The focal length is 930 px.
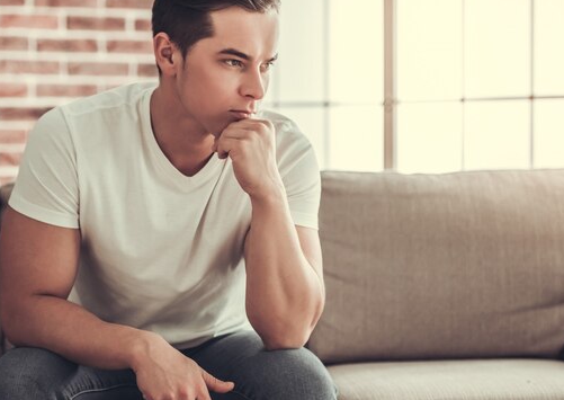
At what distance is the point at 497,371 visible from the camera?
2.00 metres

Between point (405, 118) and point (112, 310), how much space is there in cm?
186

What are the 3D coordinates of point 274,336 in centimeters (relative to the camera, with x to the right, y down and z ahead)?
(-1, 24, 162)

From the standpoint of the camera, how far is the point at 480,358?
85.4 inches

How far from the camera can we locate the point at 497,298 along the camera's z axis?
2177 mm

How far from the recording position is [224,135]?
1.67 m

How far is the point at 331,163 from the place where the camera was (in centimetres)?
352

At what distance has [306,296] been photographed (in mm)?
1639

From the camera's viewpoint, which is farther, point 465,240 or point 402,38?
point 402,38

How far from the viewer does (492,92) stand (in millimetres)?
3212

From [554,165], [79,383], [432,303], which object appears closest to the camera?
[79,383]

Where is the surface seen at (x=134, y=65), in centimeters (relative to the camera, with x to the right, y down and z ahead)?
(-53, -48, 335)

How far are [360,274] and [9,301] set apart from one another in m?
0.85

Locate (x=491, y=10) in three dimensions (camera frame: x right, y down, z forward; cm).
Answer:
(71, -64, 317)

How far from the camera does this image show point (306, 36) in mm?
3519

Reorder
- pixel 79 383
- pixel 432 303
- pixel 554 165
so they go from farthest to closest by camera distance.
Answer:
pixel 554 165
pixel 432 303
pixel 79 383

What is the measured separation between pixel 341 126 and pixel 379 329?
147 centimetres

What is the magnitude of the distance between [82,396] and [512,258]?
109cm

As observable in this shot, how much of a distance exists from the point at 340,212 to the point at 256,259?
1.92ft

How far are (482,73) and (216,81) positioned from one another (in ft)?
5.82

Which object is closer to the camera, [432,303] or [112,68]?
[432,303]

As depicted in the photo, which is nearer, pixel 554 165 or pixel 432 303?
pixel 432 303

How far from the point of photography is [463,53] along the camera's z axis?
325cm
